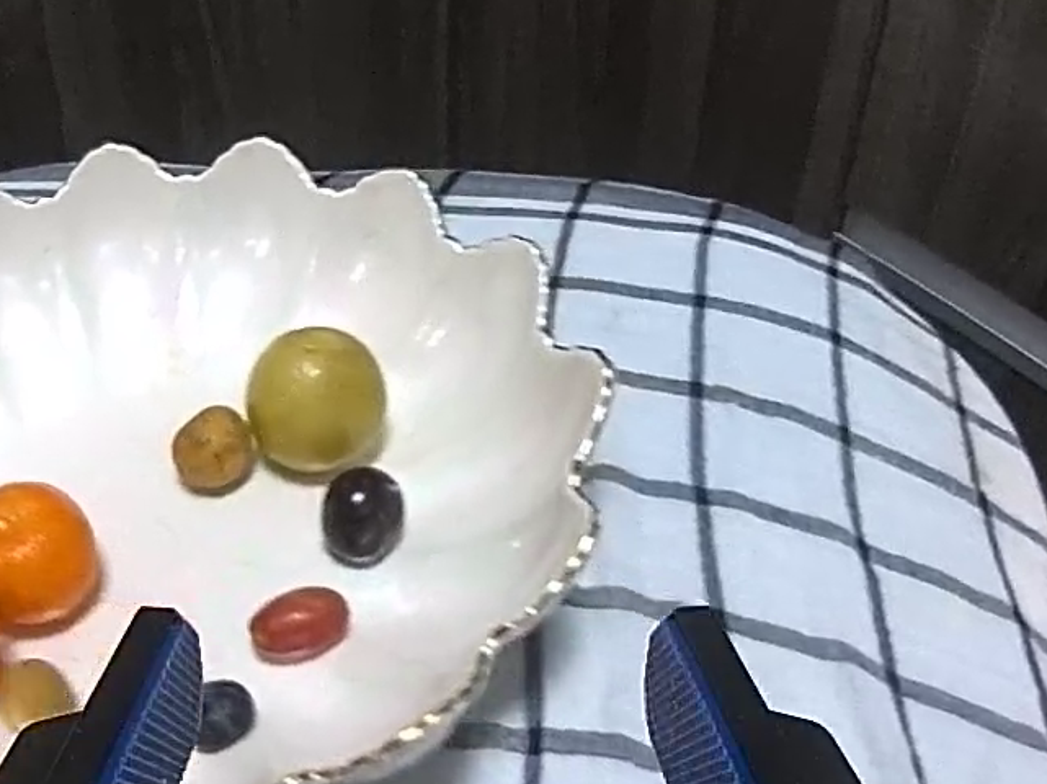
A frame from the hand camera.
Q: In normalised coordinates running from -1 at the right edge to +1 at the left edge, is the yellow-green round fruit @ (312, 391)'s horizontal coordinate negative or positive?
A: Positive
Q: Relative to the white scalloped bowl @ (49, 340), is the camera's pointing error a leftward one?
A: No
